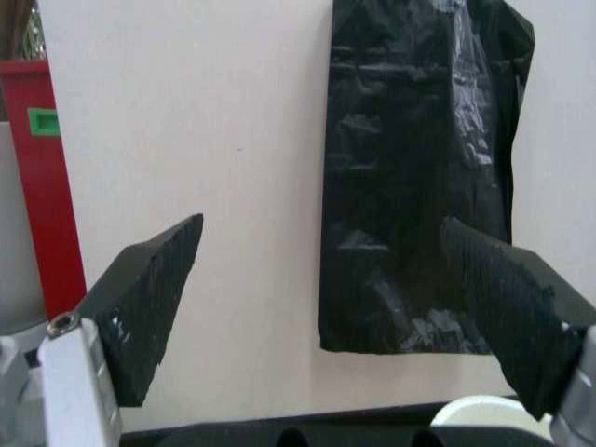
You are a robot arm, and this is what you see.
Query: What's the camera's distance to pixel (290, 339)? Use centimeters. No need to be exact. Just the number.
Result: 61
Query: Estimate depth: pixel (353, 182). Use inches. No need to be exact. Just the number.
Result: 18
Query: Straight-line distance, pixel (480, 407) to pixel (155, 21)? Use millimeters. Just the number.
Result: 625
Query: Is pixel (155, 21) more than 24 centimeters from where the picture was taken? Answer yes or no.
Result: yes
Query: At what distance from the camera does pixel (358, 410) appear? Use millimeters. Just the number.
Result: 681
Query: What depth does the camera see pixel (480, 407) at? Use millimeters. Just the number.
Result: 421
